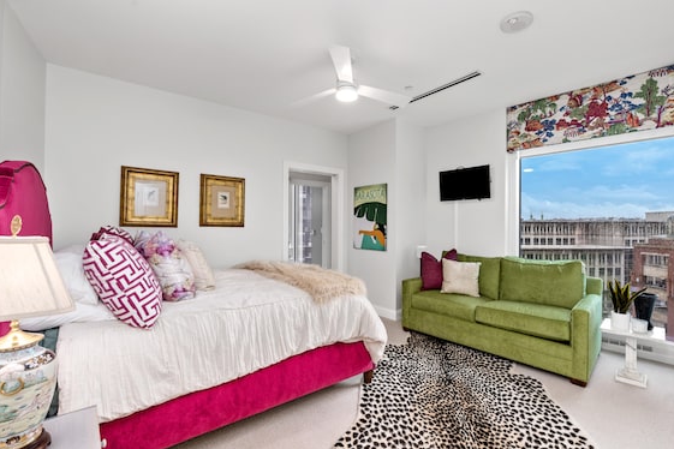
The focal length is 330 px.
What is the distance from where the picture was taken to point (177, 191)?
11.6ft

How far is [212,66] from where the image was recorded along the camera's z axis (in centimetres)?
295

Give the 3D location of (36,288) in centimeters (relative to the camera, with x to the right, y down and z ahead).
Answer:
(-85, 18, 99)

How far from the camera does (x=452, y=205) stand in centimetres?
430

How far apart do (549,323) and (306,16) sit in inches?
115

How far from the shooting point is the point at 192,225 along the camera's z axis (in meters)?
3.64

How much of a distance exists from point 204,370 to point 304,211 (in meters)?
4.35

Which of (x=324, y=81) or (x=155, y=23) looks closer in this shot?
(x=155, y=23)

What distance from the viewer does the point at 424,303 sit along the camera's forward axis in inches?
139

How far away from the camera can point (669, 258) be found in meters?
2.79

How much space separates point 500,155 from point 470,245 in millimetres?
1129

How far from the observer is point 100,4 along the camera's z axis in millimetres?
2158

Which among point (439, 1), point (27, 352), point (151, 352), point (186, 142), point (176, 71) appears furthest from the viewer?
point (186, 142)

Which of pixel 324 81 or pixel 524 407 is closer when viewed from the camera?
pixel 524 407

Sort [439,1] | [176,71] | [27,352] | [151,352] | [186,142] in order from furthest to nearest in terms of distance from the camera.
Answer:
[186,142] > [176,71] > [439,1] > [151,352] > [27,352]

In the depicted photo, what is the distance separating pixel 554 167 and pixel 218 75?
357 cm

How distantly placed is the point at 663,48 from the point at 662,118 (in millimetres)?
599

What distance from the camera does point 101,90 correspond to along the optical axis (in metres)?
3.16

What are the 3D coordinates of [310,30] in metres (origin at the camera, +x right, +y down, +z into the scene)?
(-0.18, -1.37, 2.37)

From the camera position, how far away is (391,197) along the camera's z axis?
427 cm

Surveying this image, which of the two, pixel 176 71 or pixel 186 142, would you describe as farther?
pixel 186 142

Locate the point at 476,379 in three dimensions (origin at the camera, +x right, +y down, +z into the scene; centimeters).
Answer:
(111, 124, 259)

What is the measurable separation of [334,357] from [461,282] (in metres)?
1.83
